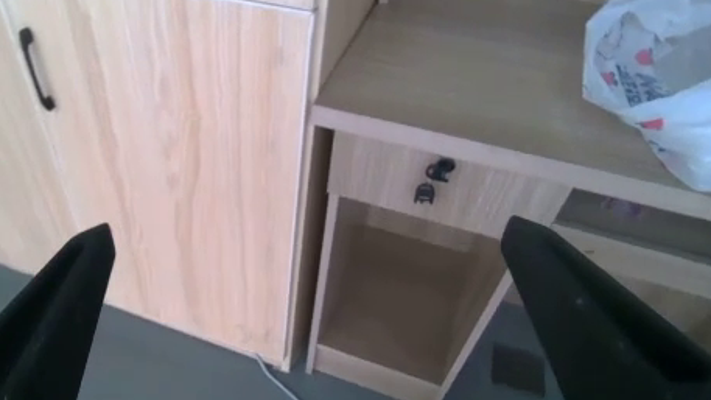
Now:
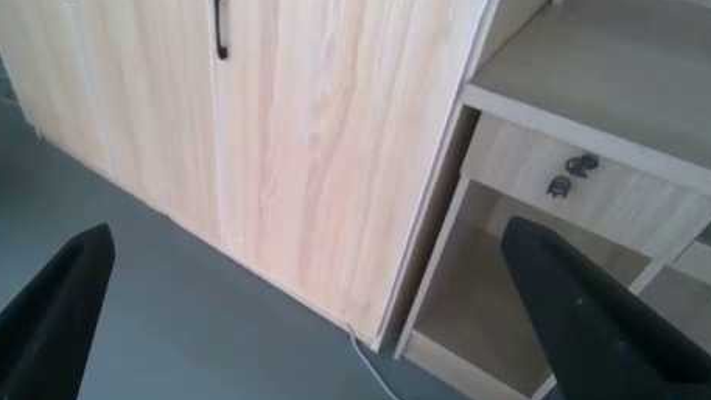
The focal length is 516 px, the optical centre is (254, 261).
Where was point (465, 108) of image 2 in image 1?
[318, 129]
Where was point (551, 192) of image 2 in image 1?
[418, 199]
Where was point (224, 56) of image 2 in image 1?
[51, 107]
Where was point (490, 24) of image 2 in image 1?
[322, 42]
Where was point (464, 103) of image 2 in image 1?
[315, 125]
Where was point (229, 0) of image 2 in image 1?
[40, 46]
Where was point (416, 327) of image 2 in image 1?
[320, 342]
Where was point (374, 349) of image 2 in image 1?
[285, 370]
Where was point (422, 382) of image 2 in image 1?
[338, 391]
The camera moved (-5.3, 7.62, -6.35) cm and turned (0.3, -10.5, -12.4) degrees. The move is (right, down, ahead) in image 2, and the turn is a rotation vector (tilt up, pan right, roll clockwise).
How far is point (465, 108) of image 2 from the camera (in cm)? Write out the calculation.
Match in image 1: (318, 129)
Lens distortion: small
With the camera's turn undone = (318, 129) rotated by (-0.3, 10.5, 12.4) degrees = (445, 154)
Disparity in y = 154 - 108 = 46 px
Pixels from centre = 154 - 261 = -107 px
Depth = (focal length · move down - pixels from centre · move ahead) / disparity = (516 · 7.62 - (-107) · (-6.35)) / 46 = (3931.92 - 679.45) / 46 = 3252.47 / 46 = 70.7 cm
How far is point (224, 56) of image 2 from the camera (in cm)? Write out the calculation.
Match in image 1: (51, 107)
Lens distortion: small
With the camera's turn undone = (51, 107) rotated by (-0.3, 10.5, 12.4) degrees = (188, 89)
Disparity in x = 188 - 224 = -36 px
Pixels from centre = 188 - 254 = -66 px
Depth = (focal length · move right - pixels from centre · move ahead) / disparity = (516 · (-5.3) - (-66) · (-6.35)) / (-36) = (-2734.8 - 419.1) / (-36) = -3153.9 / (-36) = 87.6 cm
